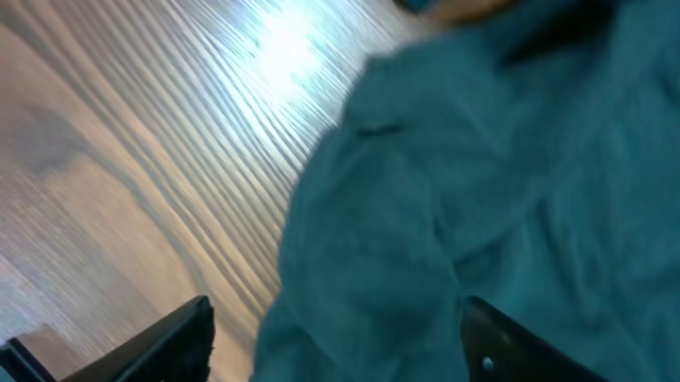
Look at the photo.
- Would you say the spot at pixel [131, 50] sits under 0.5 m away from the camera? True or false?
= True.
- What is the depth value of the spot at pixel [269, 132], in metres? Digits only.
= 0.234
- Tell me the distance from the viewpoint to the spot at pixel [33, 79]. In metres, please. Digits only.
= 0.235
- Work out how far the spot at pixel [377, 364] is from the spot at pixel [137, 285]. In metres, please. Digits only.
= 0.172
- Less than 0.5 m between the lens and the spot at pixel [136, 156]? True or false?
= True.
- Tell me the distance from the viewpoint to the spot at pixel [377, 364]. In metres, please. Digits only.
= 0.234
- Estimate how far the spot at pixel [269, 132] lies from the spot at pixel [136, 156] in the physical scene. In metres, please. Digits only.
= 0.093
